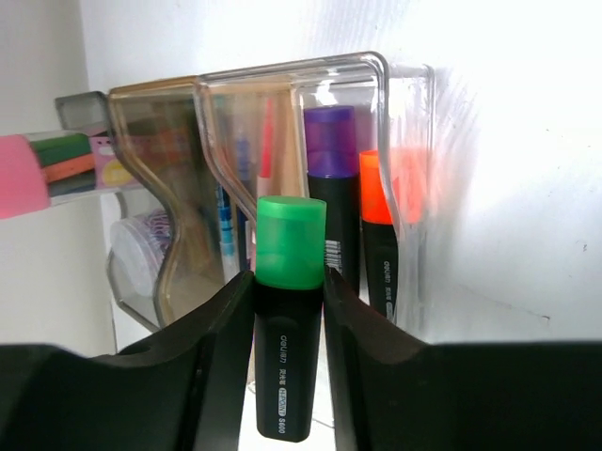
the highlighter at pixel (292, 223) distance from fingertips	1.1 inches
